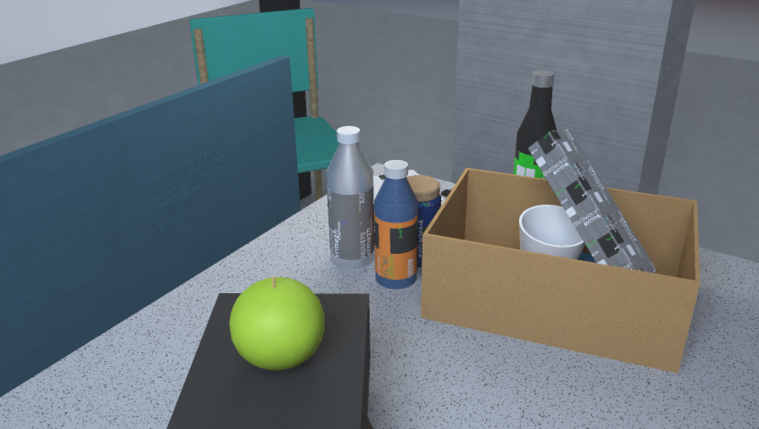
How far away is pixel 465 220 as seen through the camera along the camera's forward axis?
102.0 centimetres

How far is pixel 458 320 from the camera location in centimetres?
86.0

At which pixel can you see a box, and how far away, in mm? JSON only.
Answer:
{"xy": [588, 202], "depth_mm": 813}

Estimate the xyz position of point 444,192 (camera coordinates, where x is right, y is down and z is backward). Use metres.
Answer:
(0.109, -0.037, -1.180)

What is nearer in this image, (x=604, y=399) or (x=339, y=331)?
(x=339, y=331)

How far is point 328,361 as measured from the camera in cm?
63.7

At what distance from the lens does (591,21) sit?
76.72 inches

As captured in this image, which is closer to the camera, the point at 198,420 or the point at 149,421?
the point at 198,420

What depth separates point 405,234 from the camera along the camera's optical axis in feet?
2.95

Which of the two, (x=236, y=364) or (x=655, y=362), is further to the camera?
(x=655, y=362)

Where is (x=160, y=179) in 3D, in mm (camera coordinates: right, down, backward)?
(-354, -57, -1139)

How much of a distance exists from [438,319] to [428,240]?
11.1 centimetres

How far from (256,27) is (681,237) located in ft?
5.89

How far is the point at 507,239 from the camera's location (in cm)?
101.0

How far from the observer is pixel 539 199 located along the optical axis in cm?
96.4

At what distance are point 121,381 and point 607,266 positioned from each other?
54.7 cm

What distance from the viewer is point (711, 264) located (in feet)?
3.22

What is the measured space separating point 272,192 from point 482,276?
26.35 inches
